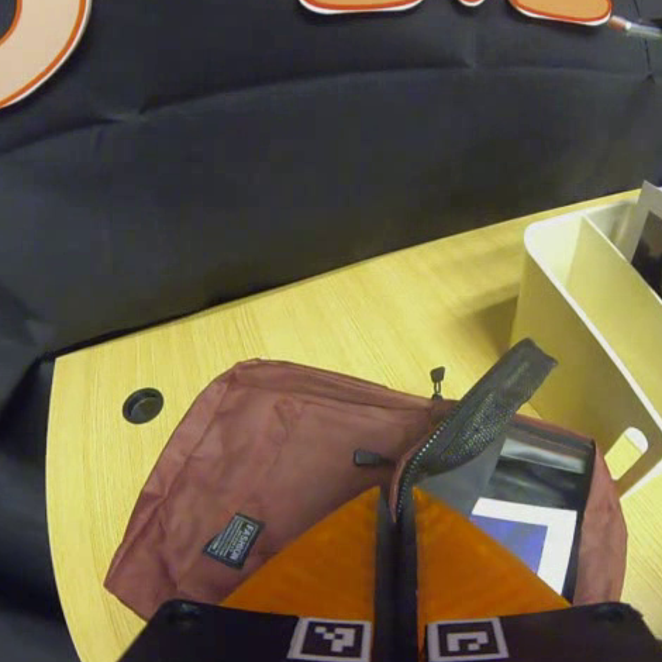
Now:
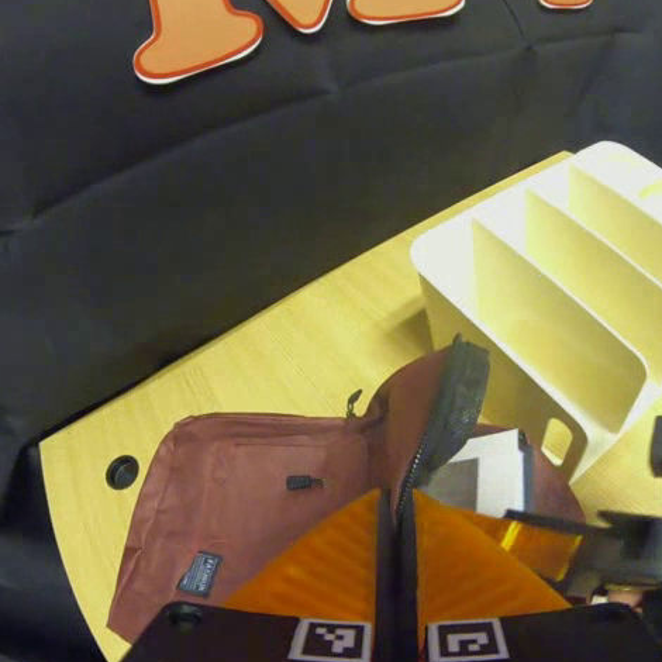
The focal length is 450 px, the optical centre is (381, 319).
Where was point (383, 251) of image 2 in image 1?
[466, 240]
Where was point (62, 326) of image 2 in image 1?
[126, 238]
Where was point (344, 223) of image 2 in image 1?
[440, 201]
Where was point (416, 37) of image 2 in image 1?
[557, 38]
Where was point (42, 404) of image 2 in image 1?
[75, 317]
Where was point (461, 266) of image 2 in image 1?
[558, 263]
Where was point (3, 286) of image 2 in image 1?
[78, 180]
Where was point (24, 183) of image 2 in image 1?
[142, 76]
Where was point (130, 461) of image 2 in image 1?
[155, 396]
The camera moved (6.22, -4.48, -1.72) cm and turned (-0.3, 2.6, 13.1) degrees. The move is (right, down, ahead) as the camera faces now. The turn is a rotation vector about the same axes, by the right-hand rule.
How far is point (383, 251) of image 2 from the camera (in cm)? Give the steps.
In image 1: (466, 240)
Lens distortion: too large to triangulate
Depth ~ 72.3 cm
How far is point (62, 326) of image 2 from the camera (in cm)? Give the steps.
In image 1: (126, 238)
Lens distortion: too large to triangulate
Depth ~ 44.7 cm
